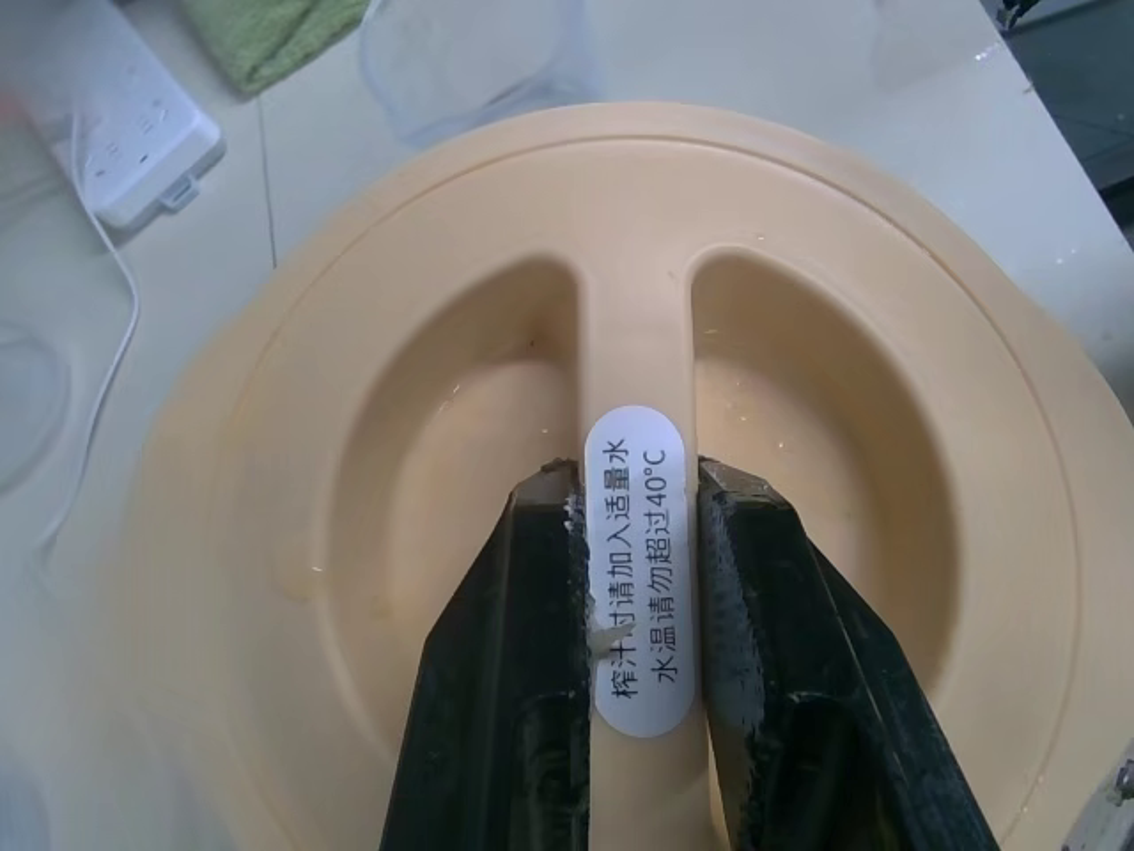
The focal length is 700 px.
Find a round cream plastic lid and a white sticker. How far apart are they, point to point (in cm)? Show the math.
Round cream plastic lid: at (706, 266), depth ≈ 10.7 cm
White sticker: at (635, 451), depth ≈ 9.2 cm
Gap across the image ≈ 3.0 cm
Depth gap = 10.7 − 9.2 = 1.5 cm
Straight-line distance = √(gap across the image² + depth gap²) = √(3.0² + 1.5²) = 3.4 cm
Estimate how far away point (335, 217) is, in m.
0.113
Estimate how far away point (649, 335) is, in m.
0.100
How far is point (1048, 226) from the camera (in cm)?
28.7
